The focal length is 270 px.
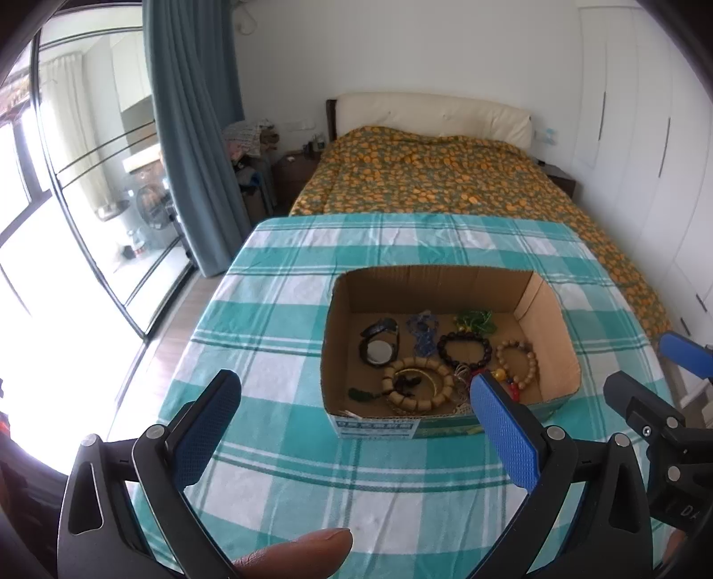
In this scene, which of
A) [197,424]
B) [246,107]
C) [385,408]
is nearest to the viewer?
[197,424]

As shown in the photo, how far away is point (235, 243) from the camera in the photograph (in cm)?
175.8

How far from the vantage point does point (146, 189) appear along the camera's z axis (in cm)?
167.4

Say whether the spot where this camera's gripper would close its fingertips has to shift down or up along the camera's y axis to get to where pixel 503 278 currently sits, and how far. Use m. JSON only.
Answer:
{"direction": "up", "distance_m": 0.059}

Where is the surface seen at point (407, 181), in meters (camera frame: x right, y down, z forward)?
(0.321, -0.677, 1.517)

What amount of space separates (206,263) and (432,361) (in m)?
1.756

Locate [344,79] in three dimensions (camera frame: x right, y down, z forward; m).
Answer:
(-0.074, -1.740, 1.729)

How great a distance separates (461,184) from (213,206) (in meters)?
1.532

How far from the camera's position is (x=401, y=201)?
133.8 cm

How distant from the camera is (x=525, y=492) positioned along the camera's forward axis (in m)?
0.208

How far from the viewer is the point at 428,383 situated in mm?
327

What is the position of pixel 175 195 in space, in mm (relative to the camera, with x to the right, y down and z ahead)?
(-1054, -591, 1307)

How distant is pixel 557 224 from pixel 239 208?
5.984ft

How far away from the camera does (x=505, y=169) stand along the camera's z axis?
1624 millimetres

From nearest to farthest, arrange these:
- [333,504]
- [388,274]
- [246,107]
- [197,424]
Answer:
[197,424] → [333,504] → [388,274] → [246,107]

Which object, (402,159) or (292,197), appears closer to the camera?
(402,159)

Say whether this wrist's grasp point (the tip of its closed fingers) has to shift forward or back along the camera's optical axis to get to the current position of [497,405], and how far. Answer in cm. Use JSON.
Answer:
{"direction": "back", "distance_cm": 4.9}

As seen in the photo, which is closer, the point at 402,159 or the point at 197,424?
the point at 197,424

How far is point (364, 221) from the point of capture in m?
0.641

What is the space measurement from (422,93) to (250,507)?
2.436 m

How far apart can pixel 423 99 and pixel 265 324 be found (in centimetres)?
211.4

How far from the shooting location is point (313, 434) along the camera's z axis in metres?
0.295

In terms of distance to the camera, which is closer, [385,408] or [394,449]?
[394,449]

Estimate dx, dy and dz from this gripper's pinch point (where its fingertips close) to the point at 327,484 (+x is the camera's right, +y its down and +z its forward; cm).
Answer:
(-2.8, 17.3, 12.0)

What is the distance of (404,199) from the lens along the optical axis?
135.0 centimetres

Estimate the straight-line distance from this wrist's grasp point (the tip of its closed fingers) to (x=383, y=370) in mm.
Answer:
231

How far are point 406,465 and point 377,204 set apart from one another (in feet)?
4.074
